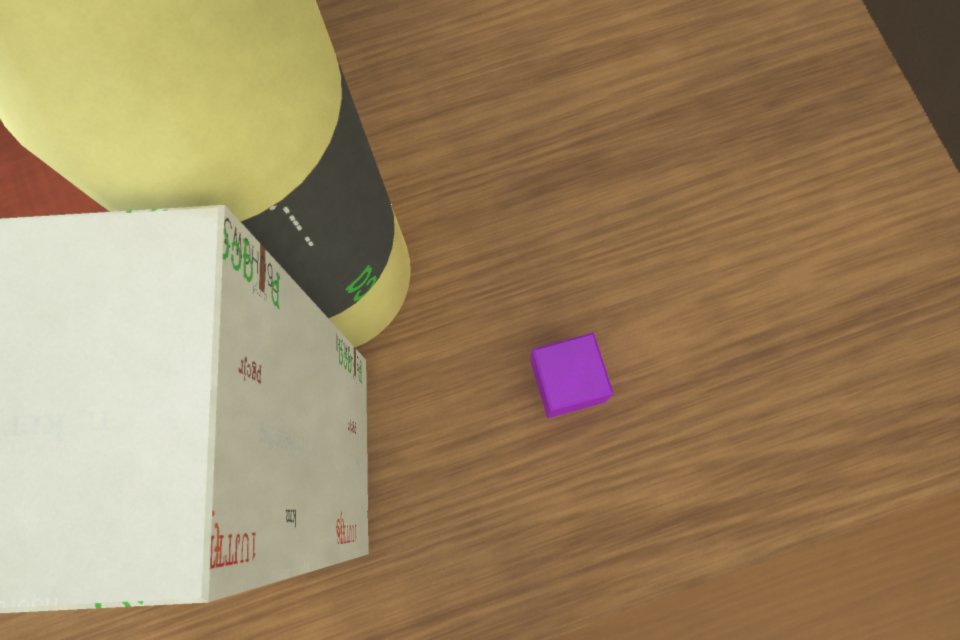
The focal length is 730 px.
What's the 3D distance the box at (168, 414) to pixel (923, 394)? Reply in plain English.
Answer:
approx 24 centimetres
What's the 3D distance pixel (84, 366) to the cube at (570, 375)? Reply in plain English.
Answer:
approx 15 centimetres
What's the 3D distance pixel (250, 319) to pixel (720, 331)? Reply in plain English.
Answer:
approx 17 centimetres
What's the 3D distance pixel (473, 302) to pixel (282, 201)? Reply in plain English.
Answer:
approx 12 centimetres
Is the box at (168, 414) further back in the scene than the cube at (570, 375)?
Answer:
no
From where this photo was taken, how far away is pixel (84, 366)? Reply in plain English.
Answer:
Maybe 12 centimetres.
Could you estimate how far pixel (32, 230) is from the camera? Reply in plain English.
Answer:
About 13 centimetres from the camera.
